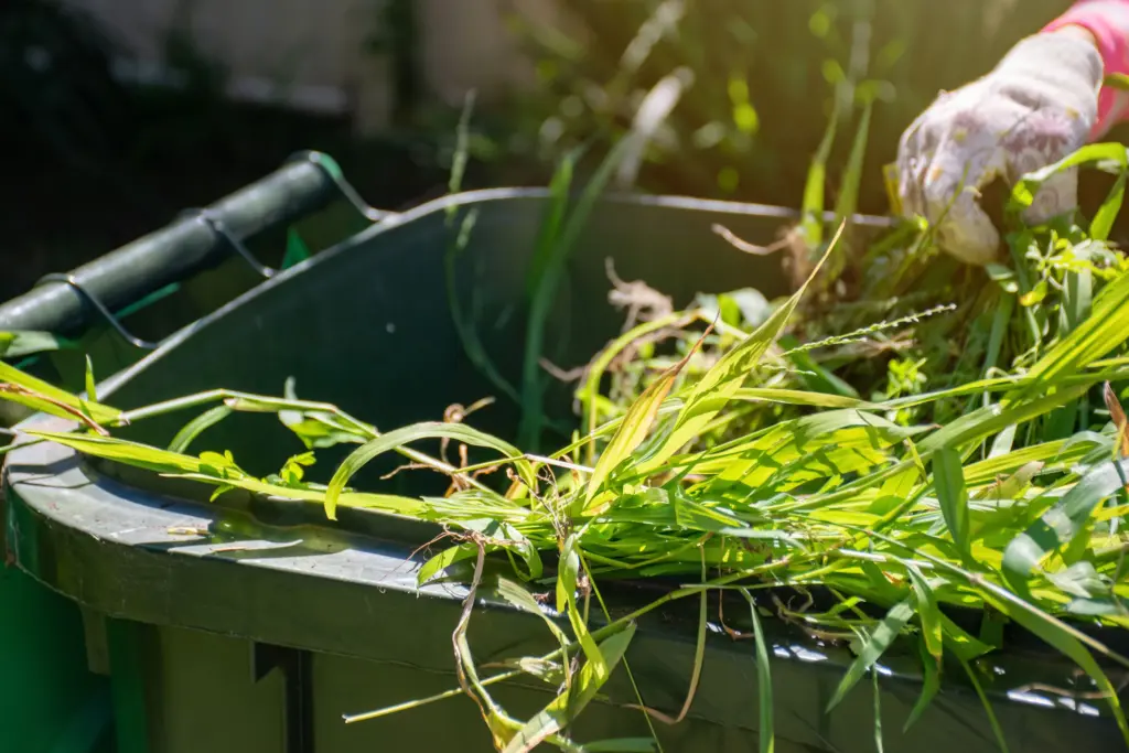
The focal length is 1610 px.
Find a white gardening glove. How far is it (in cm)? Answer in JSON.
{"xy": [1000, 140], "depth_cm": 94.1}
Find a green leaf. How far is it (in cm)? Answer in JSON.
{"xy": [724, 379], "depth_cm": 74.8}
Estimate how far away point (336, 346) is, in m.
1.155
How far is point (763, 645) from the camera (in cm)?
69.5
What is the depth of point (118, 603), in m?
0.766
